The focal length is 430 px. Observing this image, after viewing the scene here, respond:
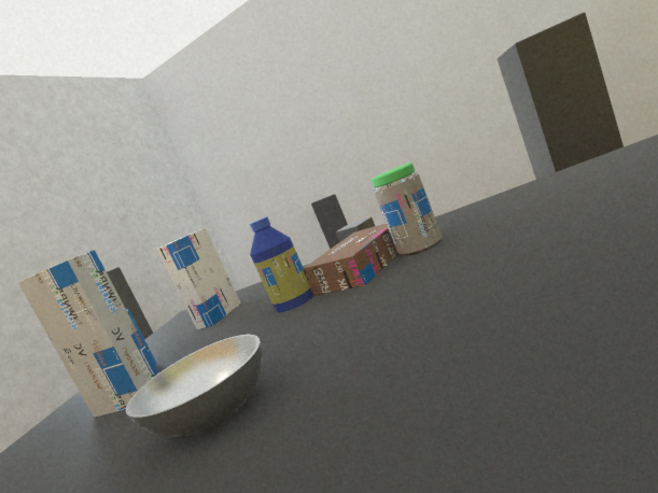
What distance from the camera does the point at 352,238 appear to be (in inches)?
29.23

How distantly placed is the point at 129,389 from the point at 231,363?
0.148 metres

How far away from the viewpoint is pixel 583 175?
0.713 meters

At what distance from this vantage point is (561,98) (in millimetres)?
1871

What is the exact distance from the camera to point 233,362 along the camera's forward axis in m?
0.461

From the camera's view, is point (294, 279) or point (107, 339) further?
point (294, 279)

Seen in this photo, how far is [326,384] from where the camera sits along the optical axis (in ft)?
1.234

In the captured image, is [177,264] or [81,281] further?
[177,264]

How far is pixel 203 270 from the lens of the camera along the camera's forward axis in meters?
0.771

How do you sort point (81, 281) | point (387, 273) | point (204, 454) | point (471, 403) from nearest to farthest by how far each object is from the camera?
point (471, 403)
point (204, 454)
point (81, 281)
point (387, 273)

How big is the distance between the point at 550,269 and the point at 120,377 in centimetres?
49.3

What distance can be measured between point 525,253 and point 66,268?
521 mm

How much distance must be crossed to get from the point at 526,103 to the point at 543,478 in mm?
2117

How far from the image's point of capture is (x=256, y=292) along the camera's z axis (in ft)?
2.885

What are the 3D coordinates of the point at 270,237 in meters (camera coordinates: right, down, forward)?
(-0.088, -0.014, 0.644)

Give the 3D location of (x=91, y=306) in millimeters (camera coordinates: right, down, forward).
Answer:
(-274, 69, 489)

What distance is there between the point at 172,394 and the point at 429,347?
0.267 metres

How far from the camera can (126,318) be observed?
52.6 cm

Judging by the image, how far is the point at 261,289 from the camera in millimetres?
893

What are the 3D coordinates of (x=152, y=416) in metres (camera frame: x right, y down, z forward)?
(-0.144, 0.138, 0.345)

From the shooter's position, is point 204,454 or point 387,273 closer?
point 204,454

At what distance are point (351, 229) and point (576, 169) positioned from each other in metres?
0.418

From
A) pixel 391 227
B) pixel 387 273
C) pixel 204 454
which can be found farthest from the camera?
pixel 391 227
